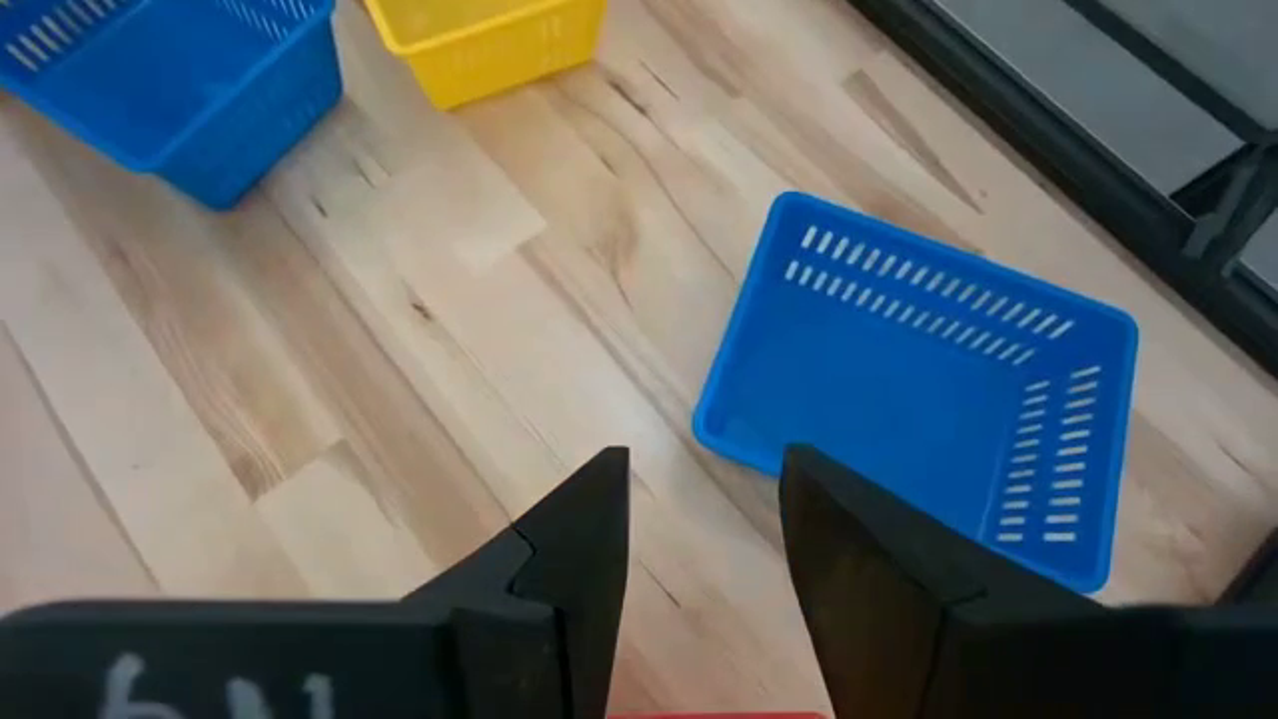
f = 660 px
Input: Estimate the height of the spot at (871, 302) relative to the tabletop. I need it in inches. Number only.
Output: 0.6
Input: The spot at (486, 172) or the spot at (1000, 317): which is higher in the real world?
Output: spot at (1000, 317)
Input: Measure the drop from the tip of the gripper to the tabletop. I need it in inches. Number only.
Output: 6.7
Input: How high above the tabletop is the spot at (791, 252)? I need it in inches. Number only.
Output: 1.2
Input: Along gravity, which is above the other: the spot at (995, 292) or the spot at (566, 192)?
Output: spot at (995, 292)
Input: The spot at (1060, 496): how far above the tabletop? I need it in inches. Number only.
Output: 1.5
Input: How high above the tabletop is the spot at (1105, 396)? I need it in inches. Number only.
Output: 2.1
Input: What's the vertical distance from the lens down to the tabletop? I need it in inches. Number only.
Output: 11.0
